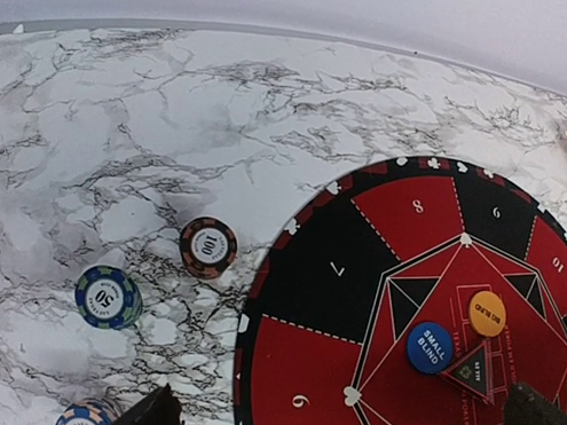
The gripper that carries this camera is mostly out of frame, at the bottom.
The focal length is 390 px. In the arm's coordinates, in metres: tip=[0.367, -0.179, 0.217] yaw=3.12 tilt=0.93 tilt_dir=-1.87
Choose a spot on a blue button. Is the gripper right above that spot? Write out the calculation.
Blue button: at (430, 349)
Going straight down, the gripper lands at: (249, 394)
Gap right in the image ≈ 0.159 m
Gap up in the image ≈ 0.038 m
Image right, in the arm's axes = (cos(yaw), sin(yaw)) = (cos(3.12), sin(3.12)) = (-1.000, 0.022)
Image up, in the arm's axes = (-sin(yaw), cos(yaw)) = (-0.022, -1.000)
Move = gap right × image right + gap up × image up = 0.159 × (-1.000, 0.022) + 0.038 × (-0.022, -1.000) = (-0.160, -0.035) m
Target = tip + move = (0.367, -0.179) + (-0.160, -0.035) = (0.207, -0.214) m
Distance to move = √((-0.160)² + (-0.035)²) = 0.164 m
Lined up (within 0.02 m)? 0.164 ≥ 0.02, so no
